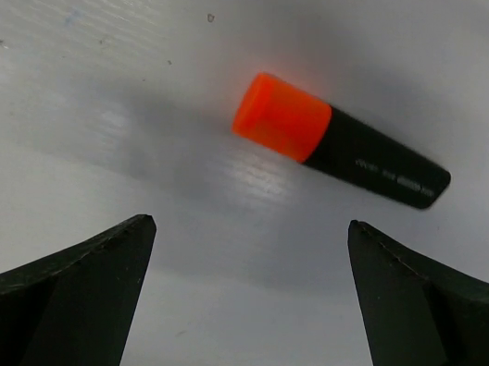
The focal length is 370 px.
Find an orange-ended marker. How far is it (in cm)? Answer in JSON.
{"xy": [278, 116], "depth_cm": 13.7}
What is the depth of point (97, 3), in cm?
12.6
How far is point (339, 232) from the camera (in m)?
0.191
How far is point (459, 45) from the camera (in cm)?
14.7
